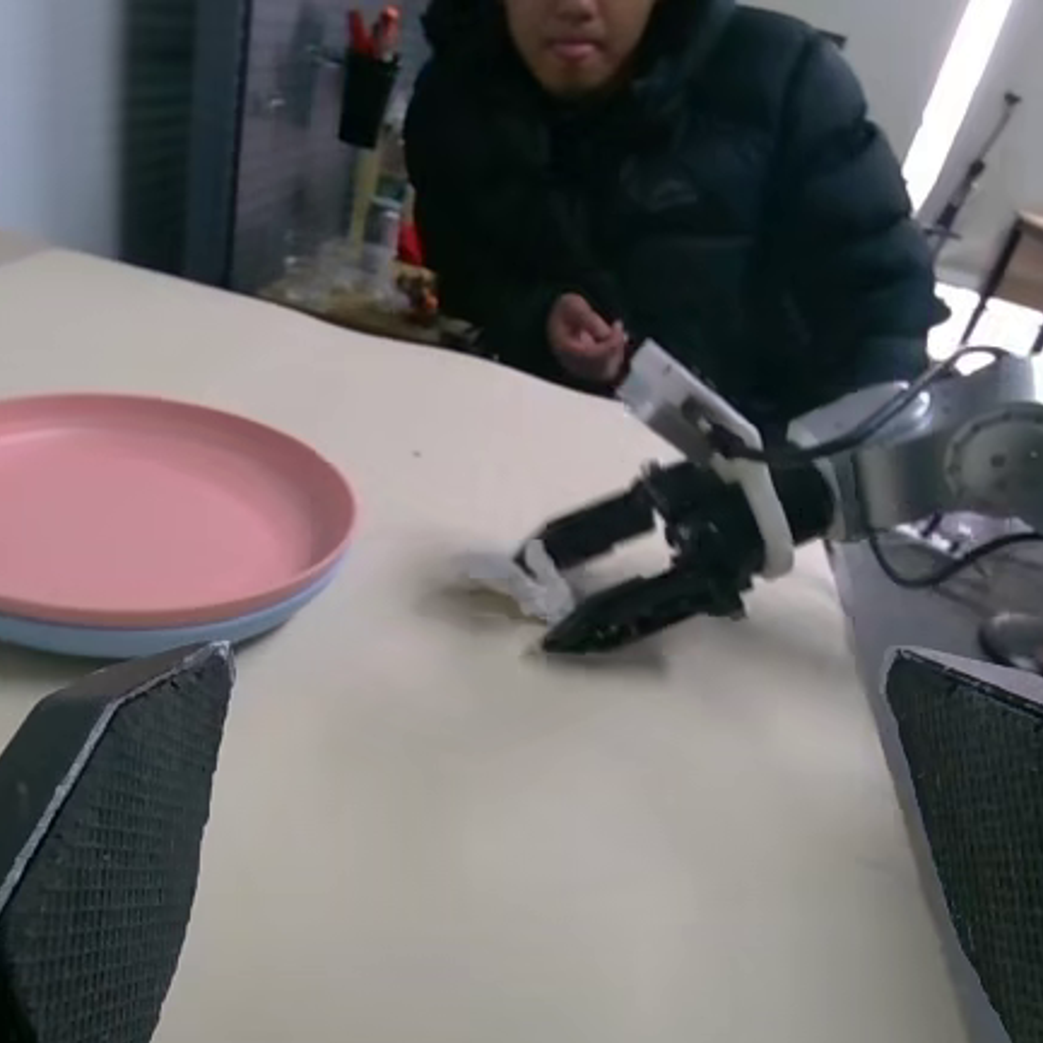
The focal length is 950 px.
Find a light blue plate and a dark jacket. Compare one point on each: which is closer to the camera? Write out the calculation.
Light blue plate: at (27, 632), depth ≈ 31.5 cm
Dark jacket: at (723, 205), depth ≈ 90.7 cm
Comparison: 31.5 < 90.7
Answer: light blue plate
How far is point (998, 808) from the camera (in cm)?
8.2
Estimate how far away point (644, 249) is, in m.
0.94
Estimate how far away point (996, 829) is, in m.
0.08
